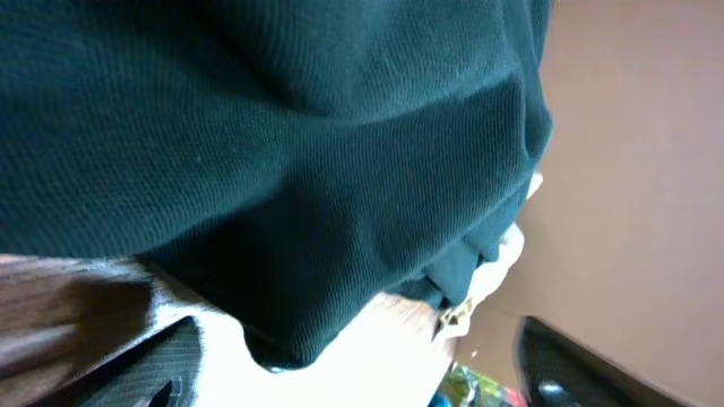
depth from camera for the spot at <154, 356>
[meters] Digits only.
0.074
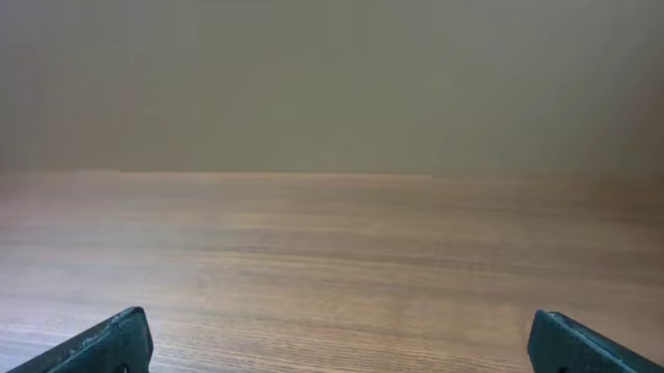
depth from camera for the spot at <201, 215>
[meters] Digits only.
0.566
